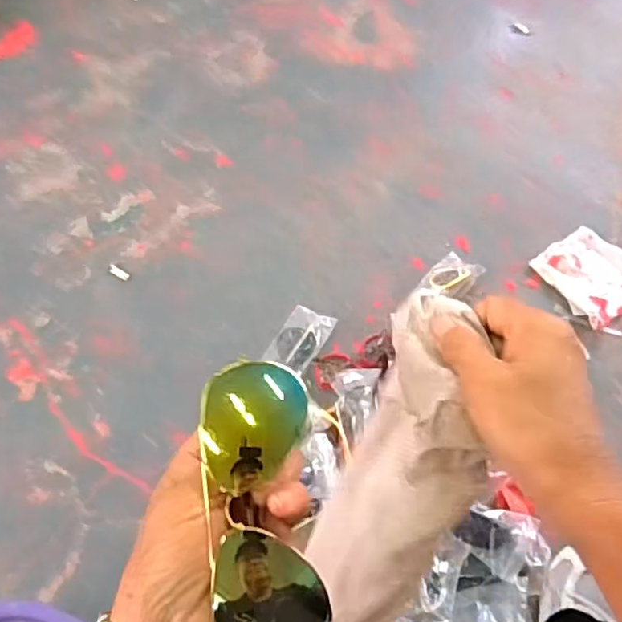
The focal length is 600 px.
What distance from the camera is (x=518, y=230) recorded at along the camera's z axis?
100.0 centimetres

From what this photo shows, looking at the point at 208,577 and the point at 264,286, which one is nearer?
the point at 208,577

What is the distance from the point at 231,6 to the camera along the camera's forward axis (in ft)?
4.382

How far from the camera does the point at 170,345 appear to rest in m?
0.919

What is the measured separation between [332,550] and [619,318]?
0.689 meters

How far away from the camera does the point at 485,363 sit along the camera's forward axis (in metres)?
0.301

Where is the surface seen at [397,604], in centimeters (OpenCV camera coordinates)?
(5.5, 18.9, 39.4)

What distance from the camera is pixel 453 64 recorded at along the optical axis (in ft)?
3.990

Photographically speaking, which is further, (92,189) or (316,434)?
(92,189)

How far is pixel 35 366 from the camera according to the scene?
88.4 centimetres

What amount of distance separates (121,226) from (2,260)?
0.209m

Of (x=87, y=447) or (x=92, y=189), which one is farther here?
(x=92, y=189)

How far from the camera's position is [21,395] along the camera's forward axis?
86.3 centimetres

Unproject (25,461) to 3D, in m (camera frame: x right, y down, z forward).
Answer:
(-0.392, 0.205, 0.808)

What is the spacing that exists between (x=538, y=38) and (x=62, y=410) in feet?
3.767

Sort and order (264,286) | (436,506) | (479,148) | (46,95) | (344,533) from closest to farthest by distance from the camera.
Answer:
(436,506) → (344,533) → (264,286) → (479,148) → (46,95)

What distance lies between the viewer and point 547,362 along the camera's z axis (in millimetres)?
288

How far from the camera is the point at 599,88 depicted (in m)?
1.109

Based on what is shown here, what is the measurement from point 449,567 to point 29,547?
0.520 metres

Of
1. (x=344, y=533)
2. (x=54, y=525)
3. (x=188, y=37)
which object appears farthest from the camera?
(x=188, y=37)

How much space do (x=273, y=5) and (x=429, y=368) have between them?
124.6cm

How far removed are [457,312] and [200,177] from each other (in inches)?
32.83

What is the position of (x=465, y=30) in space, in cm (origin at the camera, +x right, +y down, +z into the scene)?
(33.3, -61.0, 129.1)
